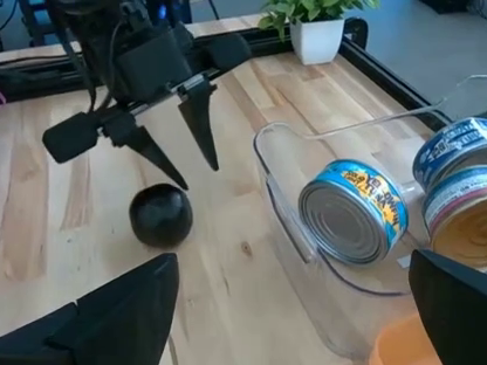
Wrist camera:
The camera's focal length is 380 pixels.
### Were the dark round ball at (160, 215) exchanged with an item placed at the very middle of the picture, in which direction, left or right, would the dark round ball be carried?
right

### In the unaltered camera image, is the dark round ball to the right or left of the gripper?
left

